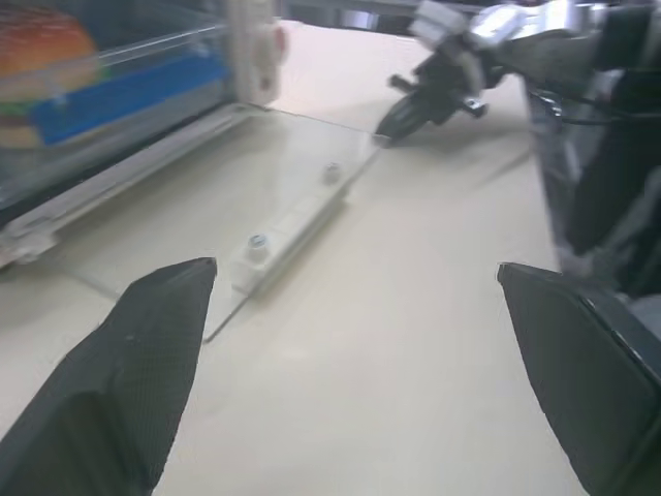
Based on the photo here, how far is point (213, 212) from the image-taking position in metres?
0.291

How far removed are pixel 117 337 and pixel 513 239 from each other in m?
0.272

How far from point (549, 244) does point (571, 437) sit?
240mm

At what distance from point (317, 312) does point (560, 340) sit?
0.156 meters

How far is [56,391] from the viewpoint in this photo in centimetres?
5.6

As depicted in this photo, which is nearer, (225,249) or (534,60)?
(225,249)

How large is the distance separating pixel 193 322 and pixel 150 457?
26 mm

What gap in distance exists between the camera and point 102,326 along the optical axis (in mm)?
67

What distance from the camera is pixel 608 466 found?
0.209 ft

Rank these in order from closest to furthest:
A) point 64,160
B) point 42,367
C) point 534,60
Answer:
1. point 42,367
2. point 64,160
3. point 534,60

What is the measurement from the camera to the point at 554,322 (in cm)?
7.7

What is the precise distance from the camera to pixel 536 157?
1.283 ft

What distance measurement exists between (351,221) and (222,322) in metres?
0.117

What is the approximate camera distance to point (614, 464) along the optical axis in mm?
63

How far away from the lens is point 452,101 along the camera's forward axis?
392mm

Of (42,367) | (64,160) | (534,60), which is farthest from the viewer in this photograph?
(534,60)

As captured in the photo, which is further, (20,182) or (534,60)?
(534,60)

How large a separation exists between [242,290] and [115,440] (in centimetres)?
17.3

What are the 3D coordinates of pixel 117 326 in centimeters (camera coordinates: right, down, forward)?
(-3.5, 1.2, 6.6)

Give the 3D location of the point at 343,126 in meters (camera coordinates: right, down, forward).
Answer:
(0.013, -0.122, 0.404)

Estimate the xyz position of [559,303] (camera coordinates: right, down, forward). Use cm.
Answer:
(4.3, 1.0, 7.6)

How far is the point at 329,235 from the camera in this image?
0.901ft

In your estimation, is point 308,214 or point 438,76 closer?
point 308,214
